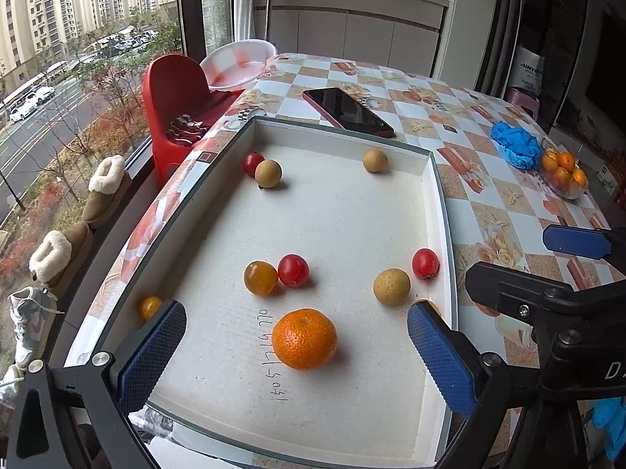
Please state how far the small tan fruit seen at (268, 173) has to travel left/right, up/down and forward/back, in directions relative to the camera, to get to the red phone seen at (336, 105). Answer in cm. right 8.7 cm, up 13.8 cm, forward 14.0 cm
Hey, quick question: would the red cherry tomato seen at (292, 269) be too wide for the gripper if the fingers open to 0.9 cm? yes
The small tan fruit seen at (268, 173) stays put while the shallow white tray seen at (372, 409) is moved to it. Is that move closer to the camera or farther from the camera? farther
